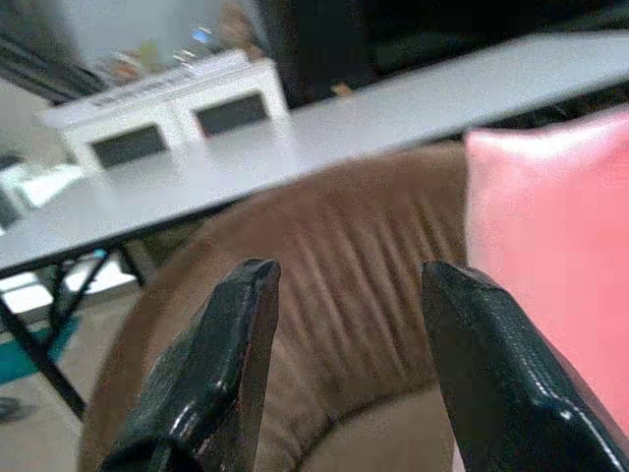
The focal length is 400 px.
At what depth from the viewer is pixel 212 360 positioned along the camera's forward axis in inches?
2.42

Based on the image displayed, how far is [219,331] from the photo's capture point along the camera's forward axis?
6.6cm

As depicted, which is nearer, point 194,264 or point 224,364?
point 224,364

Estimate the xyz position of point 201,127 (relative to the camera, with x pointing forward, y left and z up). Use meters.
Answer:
(1.263, 0.372, 0.350)

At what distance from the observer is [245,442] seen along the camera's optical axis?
0.215ft

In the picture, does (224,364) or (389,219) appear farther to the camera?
(389,219)

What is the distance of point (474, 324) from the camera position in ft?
0.229

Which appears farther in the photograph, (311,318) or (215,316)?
(311,318)

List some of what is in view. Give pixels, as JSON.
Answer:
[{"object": "pillow", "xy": [550, 256]}]

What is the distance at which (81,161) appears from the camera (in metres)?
1.249

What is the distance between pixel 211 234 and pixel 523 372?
59.1cm

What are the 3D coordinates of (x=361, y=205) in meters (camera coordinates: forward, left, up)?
(0.628, -0.067, 0.051)

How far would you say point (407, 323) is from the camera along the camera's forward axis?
2.001 feet

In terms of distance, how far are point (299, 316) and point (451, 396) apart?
52.2 centimetres

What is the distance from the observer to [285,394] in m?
0.578

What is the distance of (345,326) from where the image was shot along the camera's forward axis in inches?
23.77

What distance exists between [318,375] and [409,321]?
0.161m

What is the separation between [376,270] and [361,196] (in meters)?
0.120
